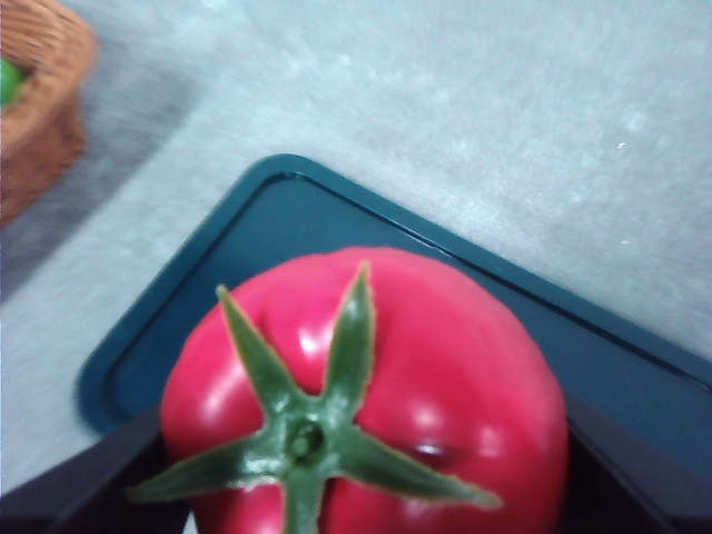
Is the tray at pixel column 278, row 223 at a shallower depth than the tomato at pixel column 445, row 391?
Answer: no
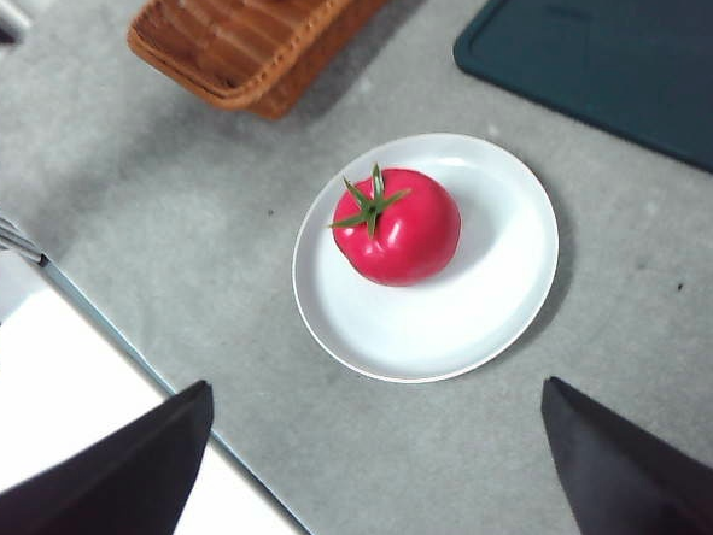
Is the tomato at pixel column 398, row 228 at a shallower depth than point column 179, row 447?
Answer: no
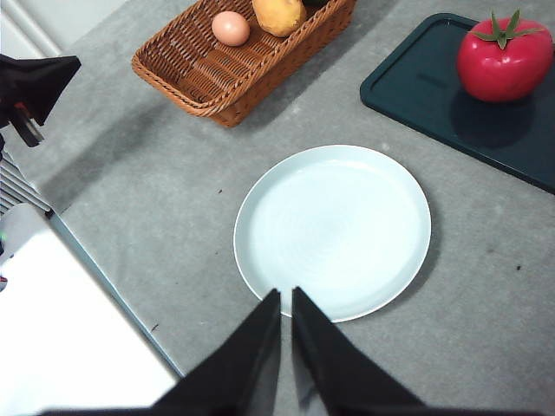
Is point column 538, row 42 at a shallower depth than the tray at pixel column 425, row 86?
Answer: yes
